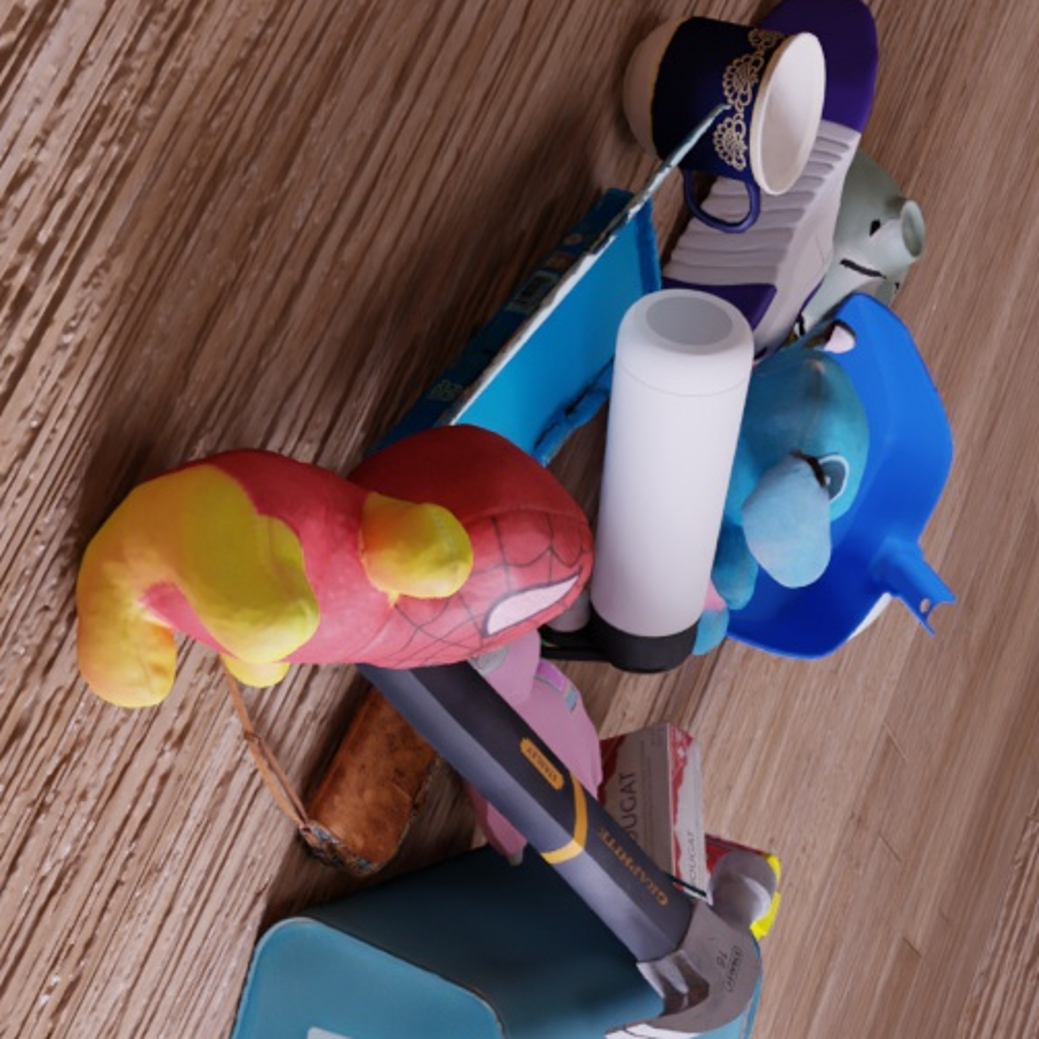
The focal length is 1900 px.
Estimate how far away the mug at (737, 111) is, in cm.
102.2
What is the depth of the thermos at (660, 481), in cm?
101.0
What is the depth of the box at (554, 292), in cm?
93.5
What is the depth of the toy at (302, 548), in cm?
75.1
